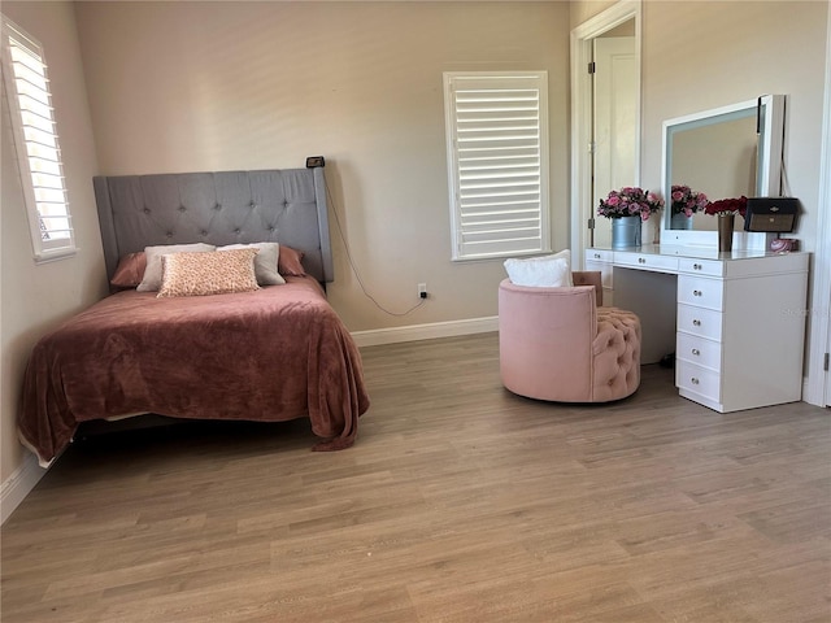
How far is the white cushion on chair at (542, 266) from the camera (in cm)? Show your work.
Edges: (505, 271), (570, 265)
Real span: about 35.4 cm
Span in pixels = sqrt((570 - 505)^2 + (271 - 265)^2) = 65 px
Focal length: about 560 px
Distance = focal length * real span / span in pixels = 560 * 35.4 / 65 = 305.0 cm
